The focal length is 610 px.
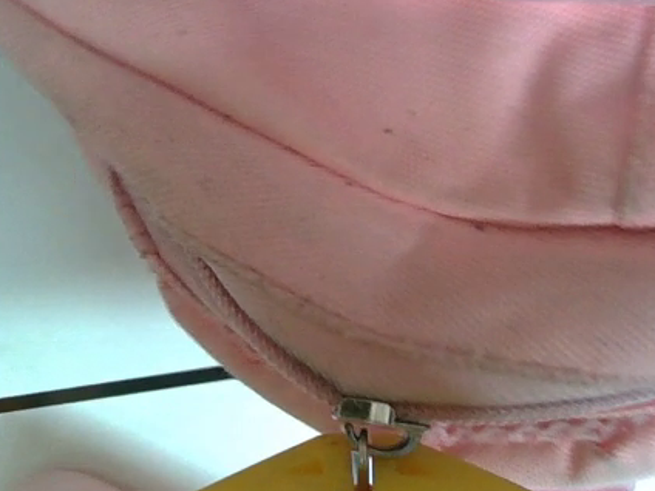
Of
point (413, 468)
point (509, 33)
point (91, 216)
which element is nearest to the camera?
point (413, 468)

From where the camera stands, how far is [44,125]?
15.5 centimetres

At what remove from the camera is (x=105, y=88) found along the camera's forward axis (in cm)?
13.2

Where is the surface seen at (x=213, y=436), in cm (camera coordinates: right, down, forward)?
(-2.9, 4.9, 15.9)

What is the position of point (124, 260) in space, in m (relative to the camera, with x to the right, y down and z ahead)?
(-0.051, 0.004, 0.156)

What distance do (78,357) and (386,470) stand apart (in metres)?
0.108

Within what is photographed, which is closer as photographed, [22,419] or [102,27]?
[102,27]

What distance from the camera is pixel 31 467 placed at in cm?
16.2

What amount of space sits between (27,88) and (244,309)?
88mm

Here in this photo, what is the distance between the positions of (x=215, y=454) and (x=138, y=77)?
9.5cm

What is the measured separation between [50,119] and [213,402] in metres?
0.083

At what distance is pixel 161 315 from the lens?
0.157 meters

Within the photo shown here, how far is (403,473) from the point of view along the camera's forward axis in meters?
0.077

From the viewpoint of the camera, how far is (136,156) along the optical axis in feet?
0.415

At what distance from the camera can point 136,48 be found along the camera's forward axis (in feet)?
0.427

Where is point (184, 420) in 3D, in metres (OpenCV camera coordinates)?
(-0.037, 0.045, 0.159)

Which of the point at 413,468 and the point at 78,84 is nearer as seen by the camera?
the point at 413,468

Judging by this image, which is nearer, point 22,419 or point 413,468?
point 413,468

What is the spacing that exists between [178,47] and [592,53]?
8.8cm

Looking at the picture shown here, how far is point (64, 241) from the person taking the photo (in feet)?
0.515

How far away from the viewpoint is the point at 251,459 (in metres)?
0.159

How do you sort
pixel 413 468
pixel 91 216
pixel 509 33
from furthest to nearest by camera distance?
pixel 91 216, pixel 509 33, pixel 413 468
